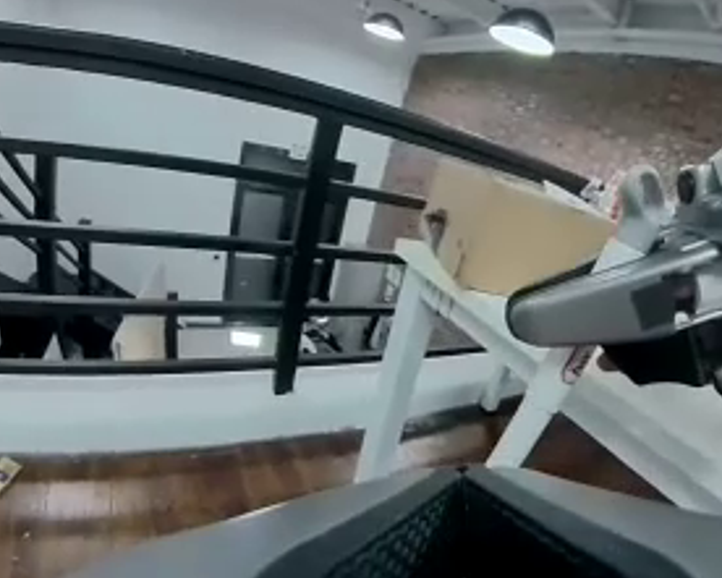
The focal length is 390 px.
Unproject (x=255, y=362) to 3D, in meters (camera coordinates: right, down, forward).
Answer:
(-0.311, 0.212, 1.157)

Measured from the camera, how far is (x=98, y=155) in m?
0.77

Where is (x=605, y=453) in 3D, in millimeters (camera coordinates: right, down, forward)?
(955, 685, 1319)

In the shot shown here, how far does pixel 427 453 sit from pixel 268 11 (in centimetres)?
604.6

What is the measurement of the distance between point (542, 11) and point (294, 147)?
13.412ft

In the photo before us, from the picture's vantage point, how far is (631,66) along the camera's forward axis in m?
2.82

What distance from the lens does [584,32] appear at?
311.7 centimetres

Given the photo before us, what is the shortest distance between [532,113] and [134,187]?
208.42 inches

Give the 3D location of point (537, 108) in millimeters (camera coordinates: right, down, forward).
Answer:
(1921, -2067, 3885)

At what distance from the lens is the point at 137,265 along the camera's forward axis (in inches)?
215.28

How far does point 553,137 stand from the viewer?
3700mm

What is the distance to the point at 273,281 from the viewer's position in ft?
23.83

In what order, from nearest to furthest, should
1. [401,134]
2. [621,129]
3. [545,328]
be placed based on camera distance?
[545,328], [401,134], [621,129]

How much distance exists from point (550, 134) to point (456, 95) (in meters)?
1.99

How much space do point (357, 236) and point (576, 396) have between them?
7184 millimetres

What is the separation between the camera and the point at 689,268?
0.450 feet

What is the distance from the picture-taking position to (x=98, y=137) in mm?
4788

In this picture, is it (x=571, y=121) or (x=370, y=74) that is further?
(x=370, y=74)

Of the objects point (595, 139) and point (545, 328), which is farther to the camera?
point (595, 139)

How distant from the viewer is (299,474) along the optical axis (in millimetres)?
1084

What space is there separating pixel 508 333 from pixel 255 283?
277.20 inches

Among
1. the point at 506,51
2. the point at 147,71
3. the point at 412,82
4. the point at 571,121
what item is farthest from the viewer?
the point at 412,82

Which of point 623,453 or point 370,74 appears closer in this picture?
point 623,453
